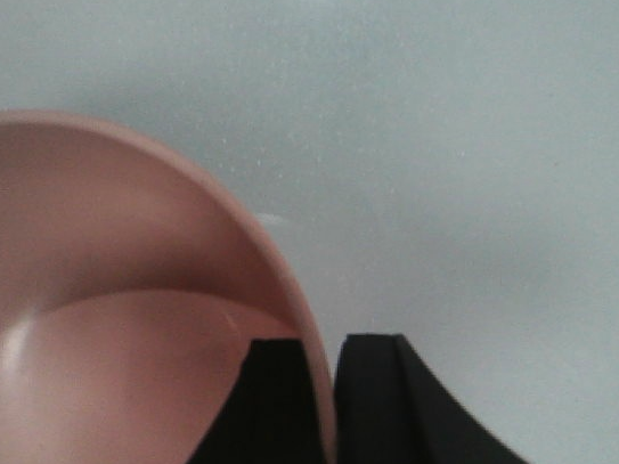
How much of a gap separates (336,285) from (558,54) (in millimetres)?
114

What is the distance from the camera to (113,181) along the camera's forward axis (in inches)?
5.34

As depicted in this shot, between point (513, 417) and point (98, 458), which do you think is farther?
point (513, 417)

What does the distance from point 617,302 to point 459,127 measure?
79 mm

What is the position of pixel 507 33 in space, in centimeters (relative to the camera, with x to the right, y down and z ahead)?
(7.2, -7.2, 20.3)

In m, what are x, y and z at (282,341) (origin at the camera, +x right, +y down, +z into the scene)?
(-0.005, 0.022, 0.111)

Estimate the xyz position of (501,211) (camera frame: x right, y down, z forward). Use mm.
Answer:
(67, -7, 195)

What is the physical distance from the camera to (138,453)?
159mm

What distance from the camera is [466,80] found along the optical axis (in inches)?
7.97

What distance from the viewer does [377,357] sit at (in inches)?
4.03

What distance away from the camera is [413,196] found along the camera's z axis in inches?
7.76

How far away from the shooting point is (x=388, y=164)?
0.199 m

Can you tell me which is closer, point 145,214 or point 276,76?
point 145,214

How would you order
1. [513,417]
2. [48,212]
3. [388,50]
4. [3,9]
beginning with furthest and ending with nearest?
1. [3,9]
2. [388,50]
3. [513,417]
4. [48,212]

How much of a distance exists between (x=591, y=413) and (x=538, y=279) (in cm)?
4.5

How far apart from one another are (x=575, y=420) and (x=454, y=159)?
95 millimetres

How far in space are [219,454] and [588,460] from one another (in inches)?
5.99

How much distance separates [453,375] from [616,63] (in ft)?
0.403

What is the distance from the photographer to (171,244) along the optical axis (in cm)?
15.0

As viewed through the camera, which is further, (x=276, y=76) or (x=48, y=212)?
(x=276, y=76)

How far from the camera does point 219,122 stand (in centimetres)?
20.9

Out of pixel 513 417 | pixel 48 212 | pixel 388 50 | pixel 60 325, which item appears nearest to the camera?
pixel 48 212

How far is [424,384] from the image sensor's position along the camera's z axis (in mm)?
93
